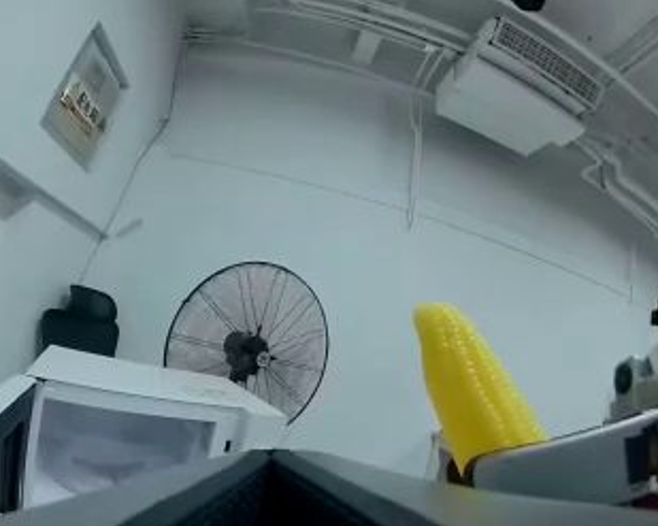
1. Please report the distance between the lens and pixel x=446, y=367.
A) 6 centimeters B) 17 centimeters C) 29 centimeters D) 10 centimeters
B) 17 centimeters
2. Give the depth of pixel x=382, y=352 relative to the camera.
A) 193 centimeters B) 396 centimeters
A) 193 centimeters
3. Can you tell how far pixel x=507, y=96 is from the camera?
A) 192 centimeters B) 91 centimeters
A) 192 centimeters
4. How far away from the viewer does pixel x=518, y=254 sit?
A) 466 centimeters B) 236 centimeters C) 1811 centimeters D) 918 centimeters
B) 236 centimeters
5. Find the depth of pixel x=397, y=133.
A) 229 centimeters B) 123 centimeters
A) 229 centimeters
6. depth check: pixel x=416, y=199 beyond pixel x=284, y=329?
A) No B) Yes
B) Yes
